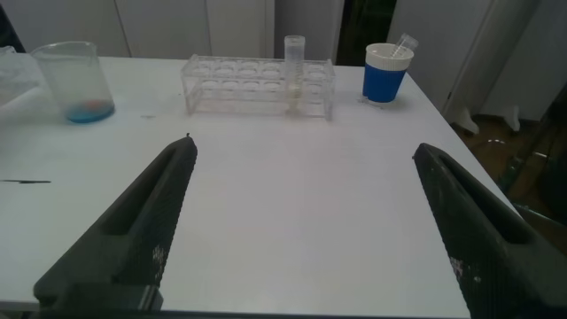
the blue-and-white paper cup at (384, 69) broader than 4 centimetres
yep
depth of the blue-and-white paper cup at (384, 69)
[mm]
roughly 472 millimetres
